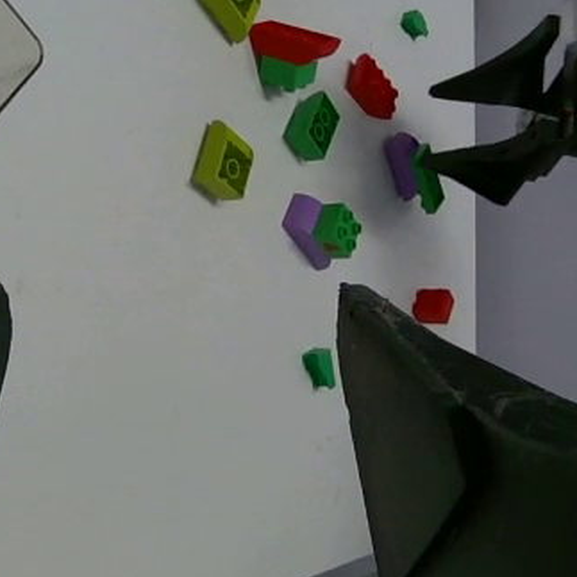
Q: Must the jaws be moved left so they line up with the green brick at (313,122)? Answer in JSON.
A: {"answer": false}
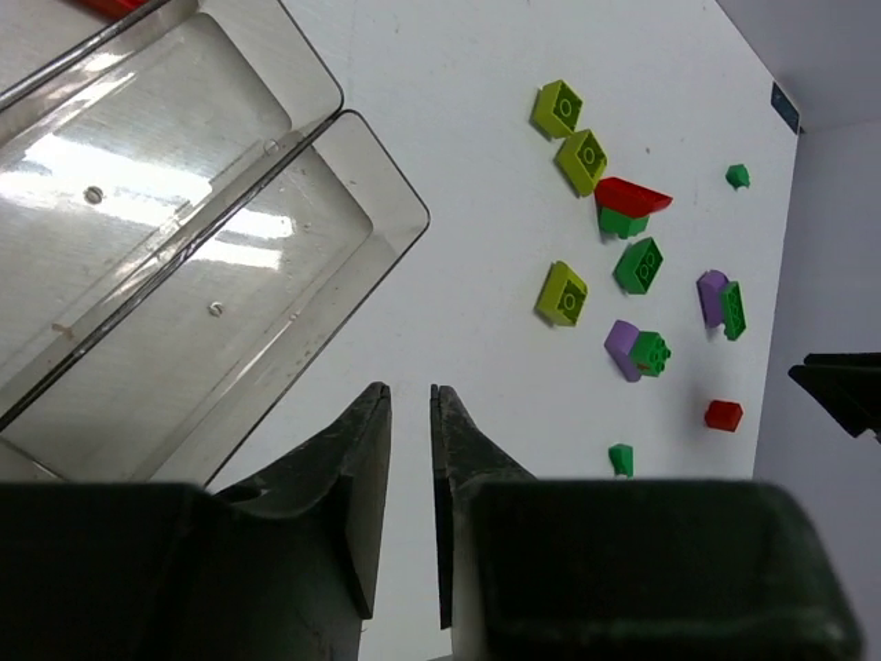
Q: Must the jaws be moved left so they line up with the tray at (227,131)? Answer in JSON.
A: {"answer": true}
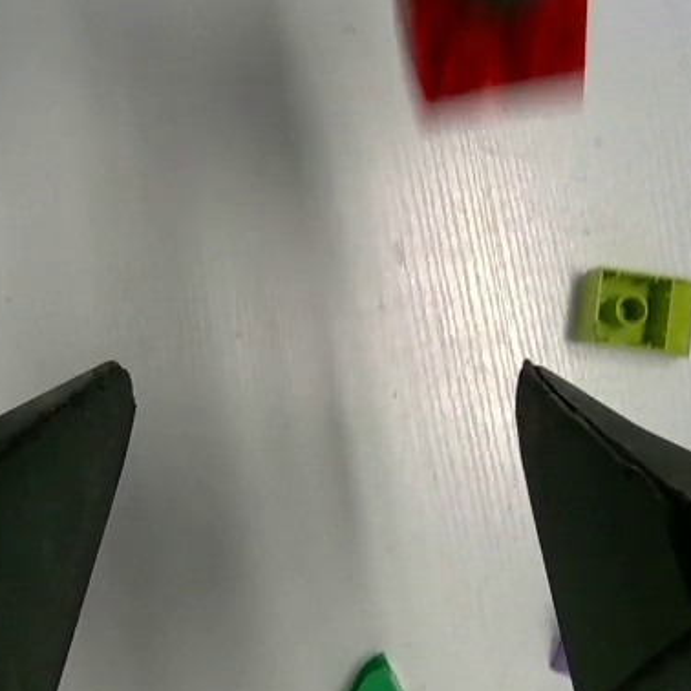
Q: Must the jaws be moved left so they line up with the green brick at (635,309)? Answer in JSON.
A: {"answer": false}
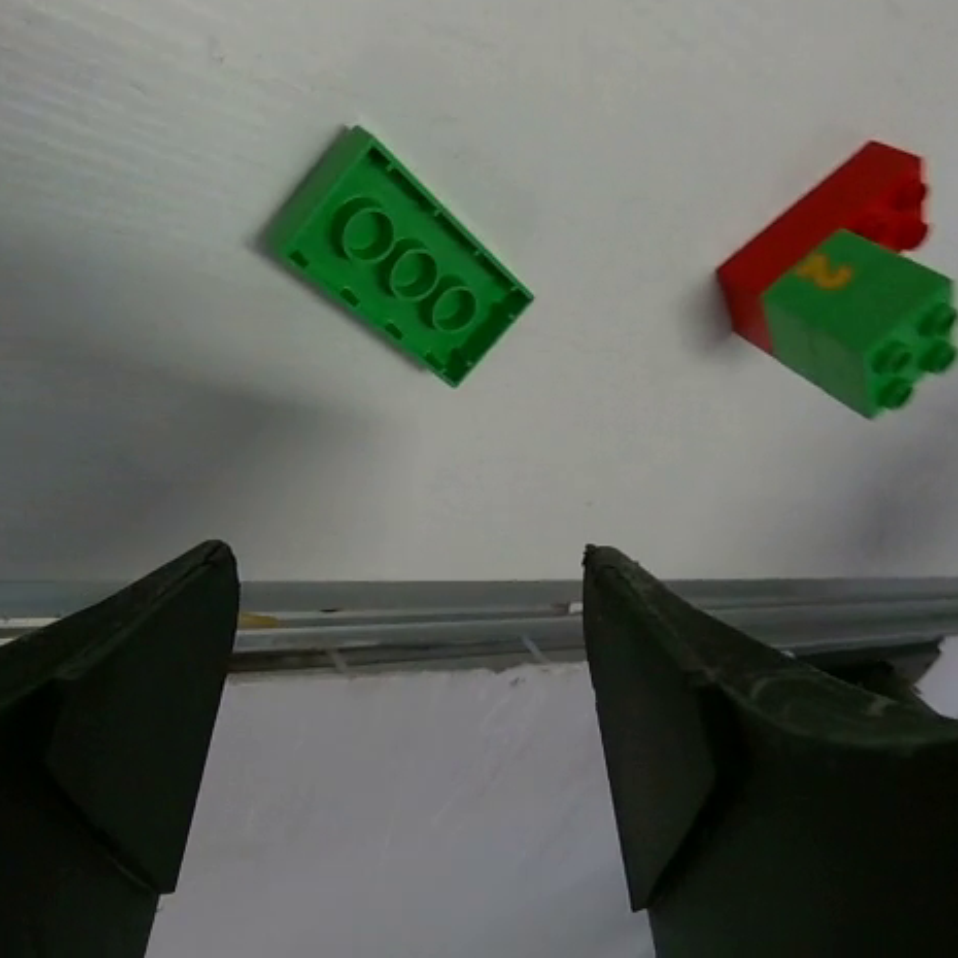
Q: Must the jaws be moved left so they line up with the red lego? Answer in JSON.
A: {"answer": false}
